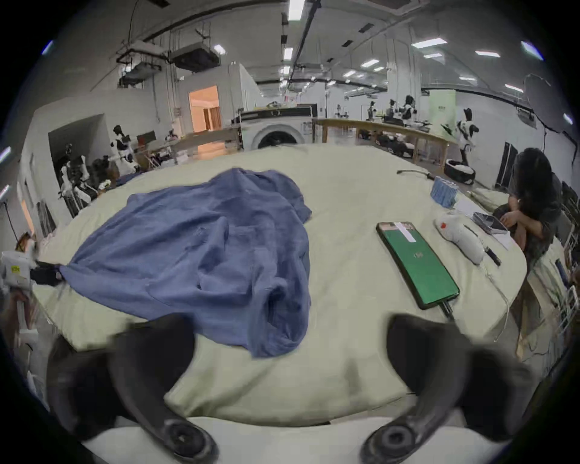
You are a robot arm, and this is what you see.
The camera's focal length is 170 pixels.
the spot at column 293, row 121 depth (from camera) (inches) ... 47.1
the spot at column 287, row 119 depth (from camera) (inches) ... 46.6
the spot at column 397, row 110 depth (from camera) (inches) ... 133.2
